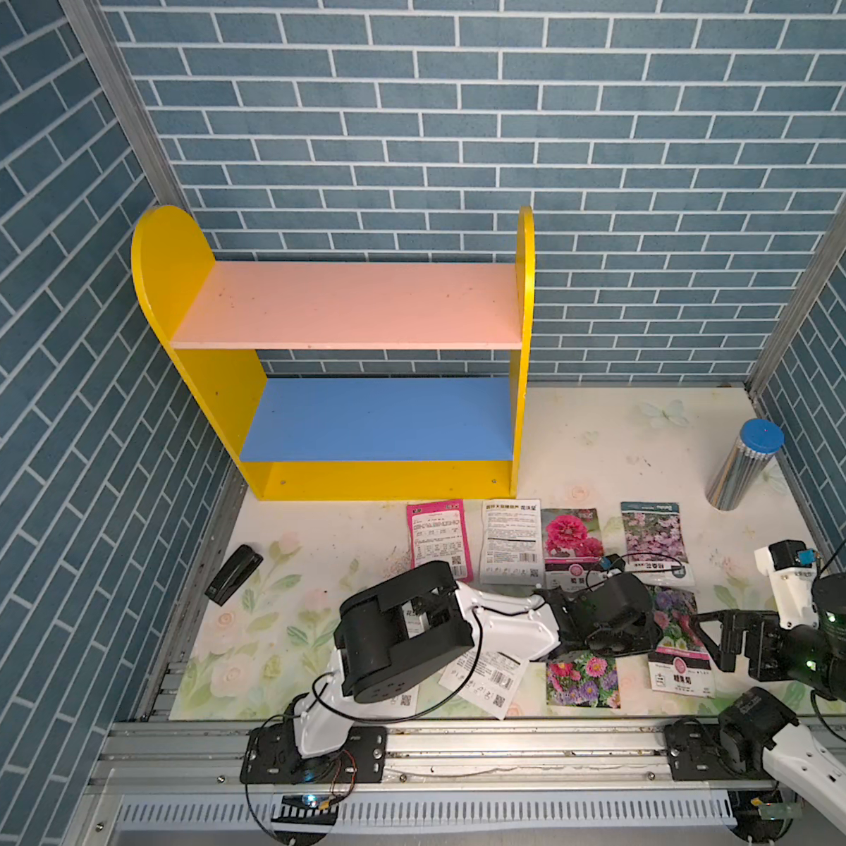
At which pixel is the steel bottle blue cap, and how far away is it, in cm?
(747, 457), 90.1 cm
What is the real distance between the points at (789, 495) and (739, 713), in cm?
53.0
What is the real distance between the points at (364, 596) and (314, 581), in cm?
46.0
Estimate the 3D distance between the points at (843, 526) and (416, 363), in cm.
94.6
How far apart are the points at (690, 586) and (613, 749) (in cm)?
30.5
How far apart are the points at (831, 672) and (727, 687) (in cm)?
37.6
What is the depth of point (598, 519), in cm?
100.8
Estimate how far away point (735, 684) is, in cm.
82.1
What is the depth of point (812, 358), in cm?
107.0
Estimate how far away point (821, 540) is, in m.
1.040
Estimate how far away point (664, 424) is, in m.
1.176
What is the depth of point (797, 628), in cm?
54.7
